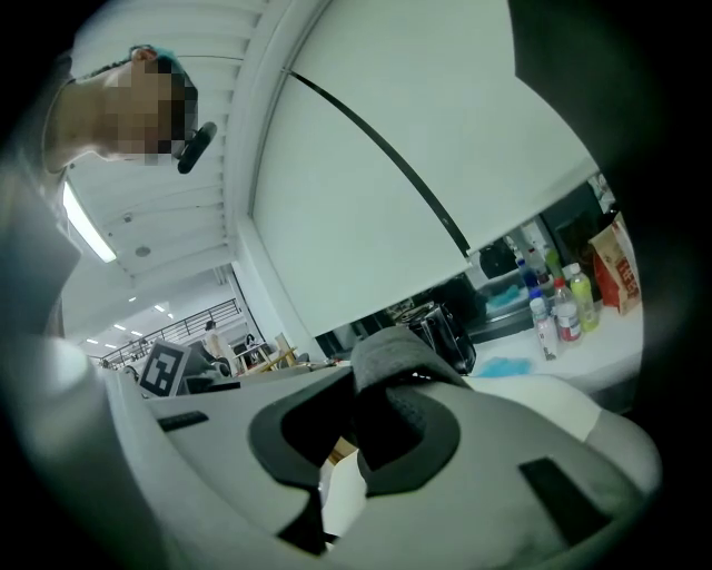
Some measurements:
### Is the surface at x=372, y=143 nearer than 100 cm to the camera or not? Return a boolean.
true

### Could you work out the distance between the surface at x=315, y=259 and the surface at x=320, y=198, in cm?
Roughly 43.0 cm.

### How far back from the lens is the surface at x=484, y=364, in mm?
It's roughly 500 mm from the lens.

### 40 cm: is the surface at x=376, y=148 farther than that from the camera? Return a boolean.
true

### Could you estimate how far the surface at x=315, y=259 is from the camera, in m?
About 1.179 m.

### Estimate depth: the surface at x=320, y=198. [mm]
The camera is 921 mm from the surface at x=320, y=198.

